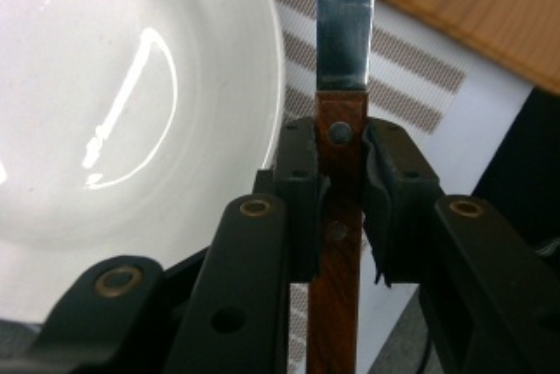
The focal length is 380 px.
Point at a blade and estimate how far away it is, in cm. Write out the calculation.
Position in the image: (341, 20)
Endpoints: (317, 23), (371, 23)
Apparent size = 371 − 317 = 54 px
Real size ≈ 1.3 cm
Distance = focal length × real size / apparent size = 380 × 1.3 / 54 = 9.1 cm
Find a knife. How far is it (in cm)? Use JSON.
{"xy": [333, 343], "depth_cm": 10.8}
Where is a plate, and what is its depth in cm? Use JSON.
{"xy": [113, 58], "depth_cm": 18.4}
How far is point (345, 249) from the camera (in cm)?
10.3
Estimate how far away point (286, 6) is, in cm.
18.4
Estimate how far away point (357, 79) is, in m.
0.097
